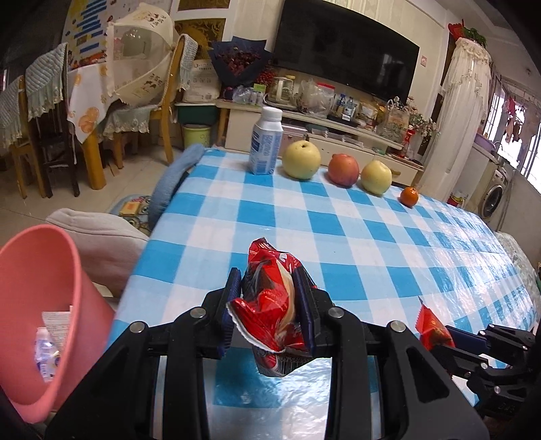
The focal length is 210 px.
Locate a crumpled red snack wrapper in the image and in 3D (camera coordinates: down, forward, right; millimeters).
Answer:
(271, 301), at (33, 81, 1)

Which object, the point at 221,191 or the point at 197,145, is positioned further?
the point at 197,145

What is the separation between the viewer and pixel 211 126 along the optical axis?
4.397ft

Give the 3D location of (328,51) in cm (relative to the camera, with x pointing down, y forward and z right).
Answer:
(-127.9, 112.6, 46.3)

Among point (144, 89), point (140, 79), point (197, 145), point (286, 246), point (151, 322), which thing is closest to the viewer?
point (151, 322)

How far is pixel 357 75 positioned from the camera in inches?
48.49

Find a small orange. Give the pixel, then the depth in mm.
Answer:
(409,196), 434 mm

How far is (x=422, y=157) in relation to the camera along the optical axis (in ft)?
5.016

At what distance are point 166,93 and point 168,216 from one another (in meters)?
1.121

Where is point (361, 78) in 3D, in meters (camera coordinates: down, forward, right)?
(-1.139, 1.247, 0.750)

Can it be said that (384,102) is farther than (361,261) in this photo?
Yes

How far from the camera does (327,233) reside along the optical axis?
304 millimetres

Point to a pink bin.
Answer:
(41, 291)

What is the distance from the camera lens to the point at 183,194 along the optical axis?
0.316 meters

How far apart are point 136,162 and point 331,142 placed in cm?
143.3

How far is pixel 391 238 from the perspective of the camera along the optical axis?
32.5 centimetres

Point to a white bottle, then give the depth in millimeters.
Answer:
[265,146], 375 millimeters

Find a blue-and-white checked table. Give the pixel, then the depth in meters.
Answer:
(355, 244), 0.296 meters

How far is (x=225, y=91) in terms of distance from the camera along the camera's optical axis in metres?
1.189

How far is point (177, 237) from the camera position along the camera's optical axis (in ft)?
0.801

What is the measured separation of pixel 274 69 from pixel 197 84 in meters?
0.577

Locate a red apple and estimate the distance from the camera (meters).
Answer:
(343, 169), 0.418 meters

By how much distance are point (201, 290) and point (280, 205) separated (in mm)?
197
